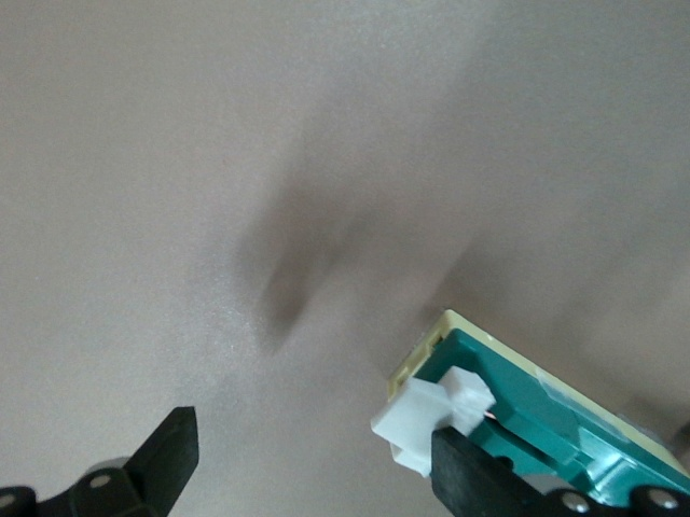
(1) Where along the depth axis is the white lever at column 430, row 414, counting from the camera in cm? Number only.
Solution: 13.3
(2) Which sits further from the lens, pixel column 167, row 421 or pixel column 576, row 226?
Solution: pixel column 576, row 226
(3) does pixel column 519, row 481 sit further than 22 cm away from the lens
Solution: no
